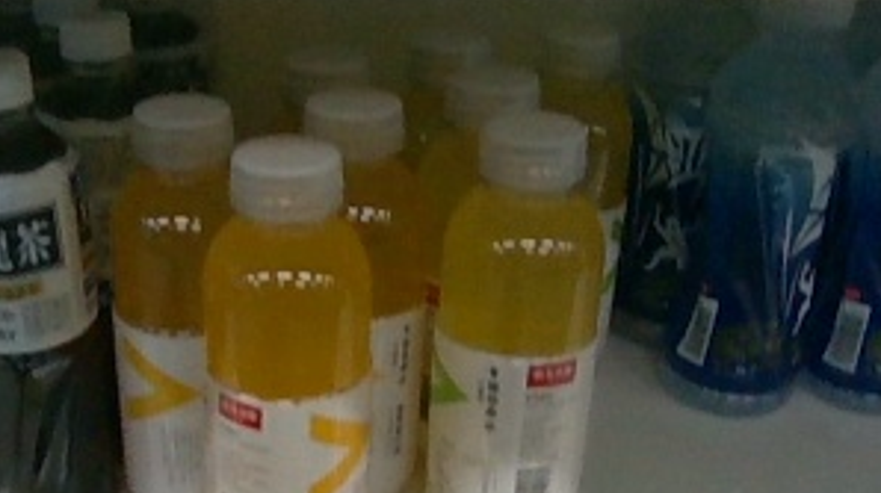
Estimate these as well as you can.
### What width must the gripper clear to close on the white cap at <288, 181>?
Close to 3.8cm.

